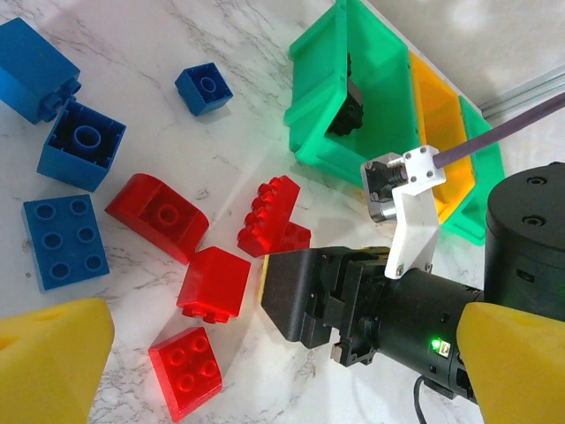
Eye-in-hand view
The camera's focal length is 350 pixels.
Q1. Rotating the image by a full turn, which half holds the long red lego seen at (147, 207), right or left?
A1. left

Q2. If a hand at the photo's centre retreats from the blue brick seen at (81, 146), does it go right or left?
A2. right

